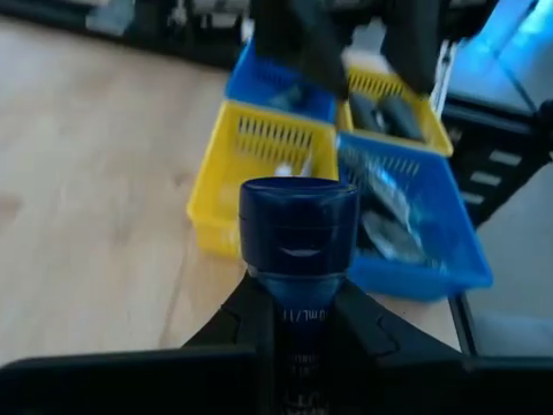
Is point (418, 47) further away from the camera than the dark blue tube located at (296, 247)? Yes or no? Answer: yes
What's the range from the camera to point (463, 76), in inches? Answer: approx. 116.4 inches
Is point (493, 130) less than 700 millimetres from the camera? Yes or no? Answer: yes
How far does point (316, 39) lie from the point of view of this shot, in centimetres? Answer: approx. 17.3 centimetres
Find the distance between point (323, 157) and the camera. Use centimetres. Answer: approx. 36.1 centimetres
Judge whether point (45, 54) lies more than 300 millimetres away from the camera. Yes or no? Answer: yes
